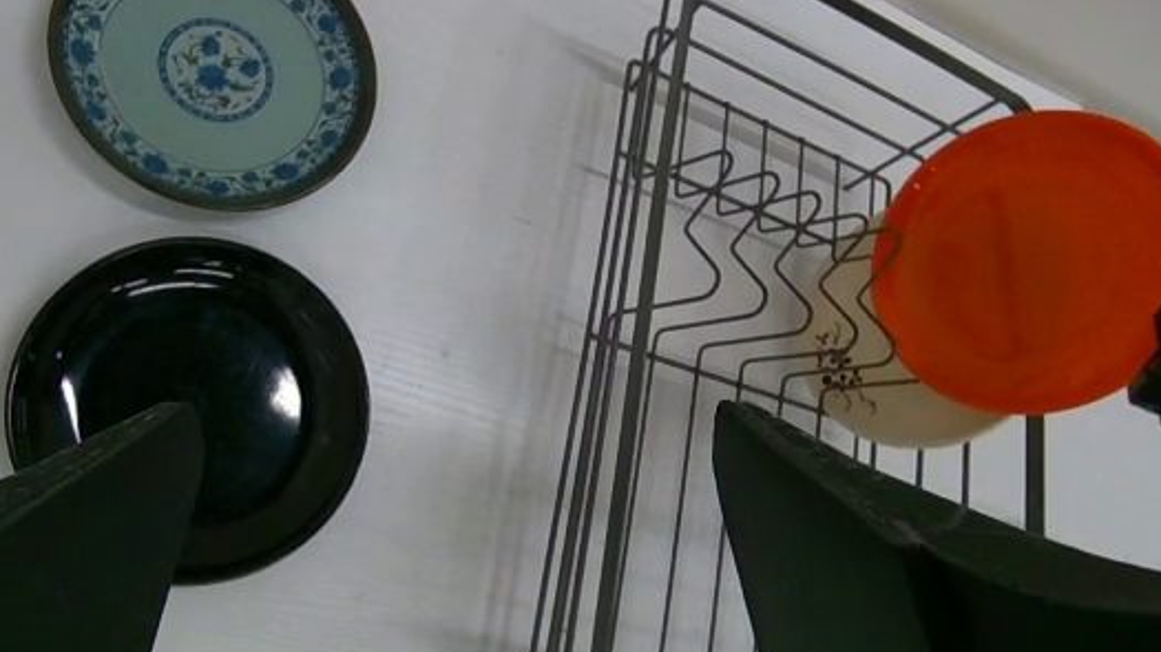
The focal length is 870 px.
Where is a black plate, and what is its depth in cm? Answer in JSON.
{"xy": [204, 323], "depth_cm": 39.0}
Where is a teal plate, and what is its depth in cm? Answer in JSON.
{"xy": [208, 54], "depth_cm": 41.6}
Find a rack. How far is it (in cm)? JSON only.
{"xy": [779, 104], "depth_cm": 57.5}
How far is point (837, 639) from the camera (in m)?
0.099
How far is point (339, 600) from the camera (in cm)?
39.5
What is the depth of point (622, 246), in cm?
50.1
